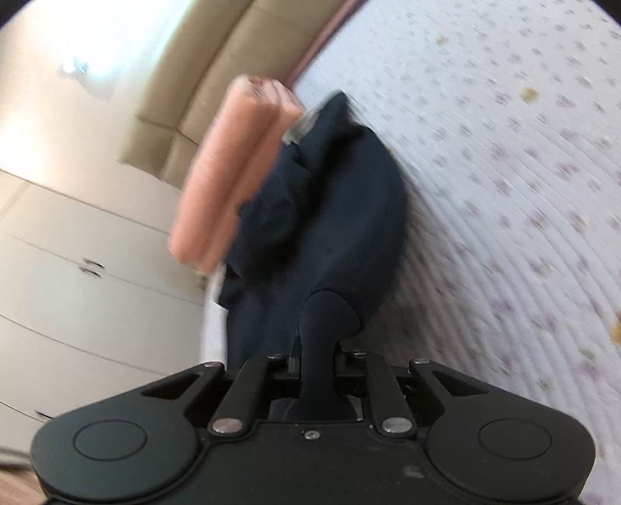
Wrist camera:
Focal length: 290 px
[INFO] the bedspread at (505, 175) or the spot at (150, 310) in front: the bedspread at (505, 175)
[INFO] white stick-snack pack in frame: no
